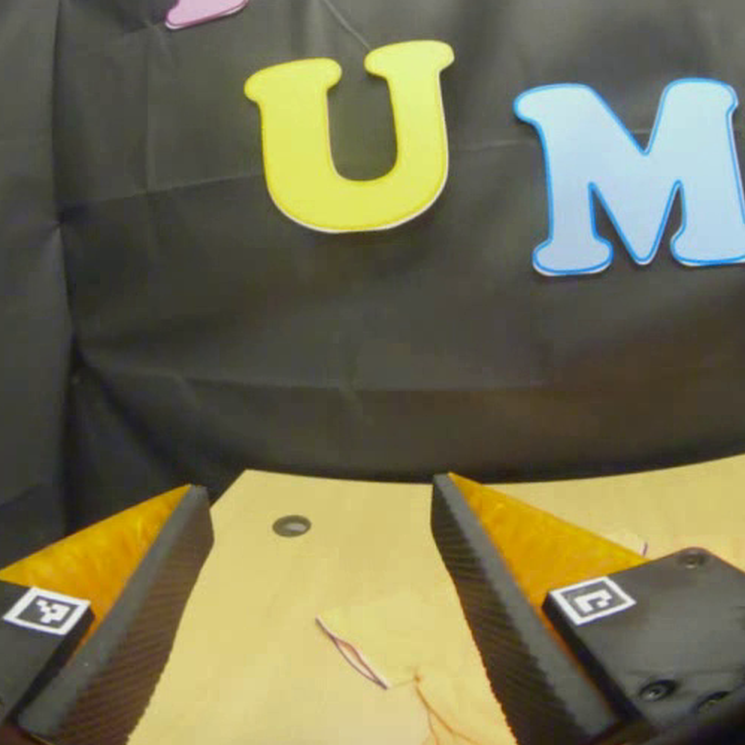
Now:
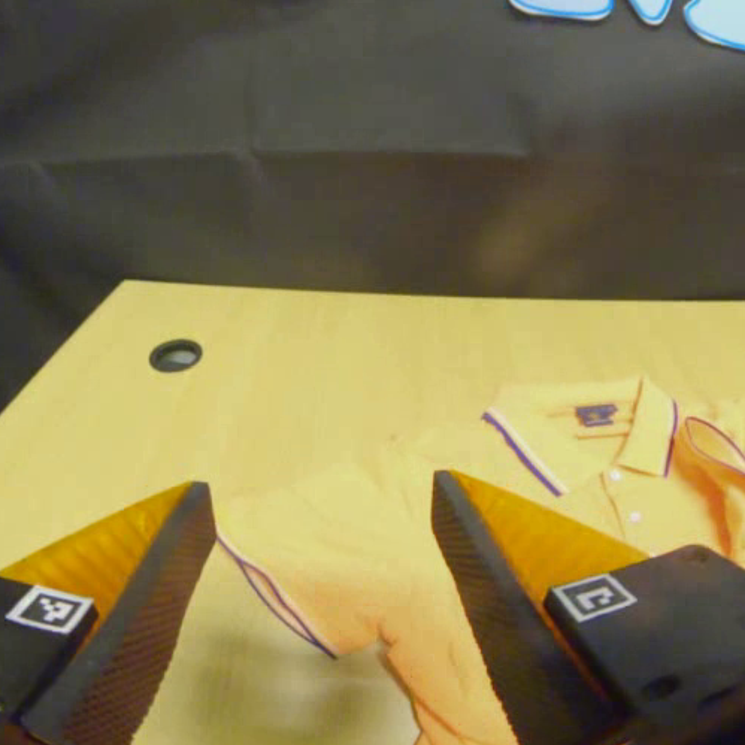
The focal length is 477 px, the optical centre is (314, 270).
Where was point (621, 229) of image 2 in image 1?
[619, 420]
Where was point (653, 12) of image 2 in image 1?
[644, 253]
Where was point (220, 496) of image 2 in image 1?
[340, 609]
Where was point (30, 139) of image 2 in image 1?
[178, 360]
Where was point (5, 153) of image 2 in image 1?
[154, 365]
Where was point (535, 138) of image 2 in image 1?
[551, 368]
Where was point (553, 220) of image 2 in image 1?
[566, 421]
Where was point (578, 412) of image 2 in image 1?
hidden
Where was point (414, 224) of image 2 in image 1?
[466, 433]
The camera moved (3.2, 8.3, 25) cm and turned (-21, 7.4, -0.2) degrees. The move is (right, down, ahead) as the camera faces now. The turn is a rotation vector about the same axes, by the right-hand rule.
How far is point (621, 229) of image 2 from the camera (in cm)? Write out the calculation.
In image 1: (619, 420)
Lens distortion: too large to triangulate
Estimated depth ≈ 49.5 cm
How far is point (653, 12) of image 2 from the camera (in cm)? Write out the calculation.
In image 1: (644, 253)
Lens distortion: too large to triangulate
Estimated depth ≈ 35.7 cm
